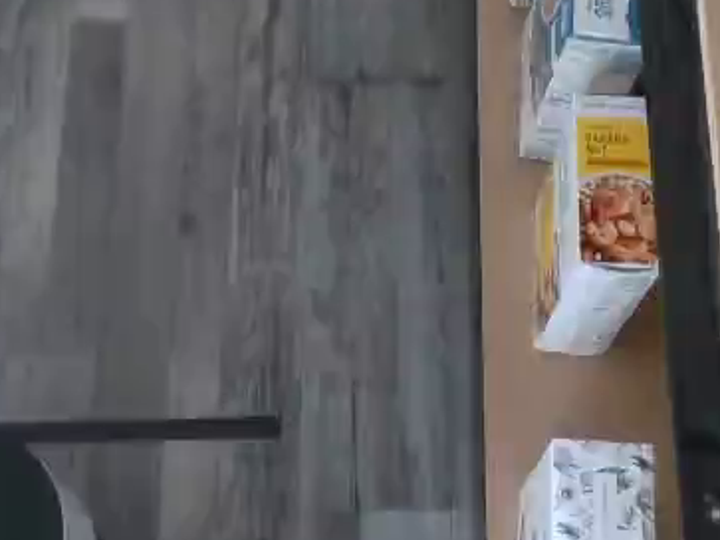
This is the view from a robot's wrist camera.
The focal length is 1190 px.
> 2000 millimetres — is the floor seen at [84, 181] closer than that to the camera? Write 1 for yes and 0 for no.
1
> depth of point [459, 187]
(Unit: millimetres)
1085
> How far away from the viewer does point [274, 310] sit? (Unit: millimetres)
1055
> What's the z-distance of point [270, 439] from the camera? (Unit: millimetres)
1021
> What's the depth of point [288, 8] in this frame? (Unit: millimetres)
1150
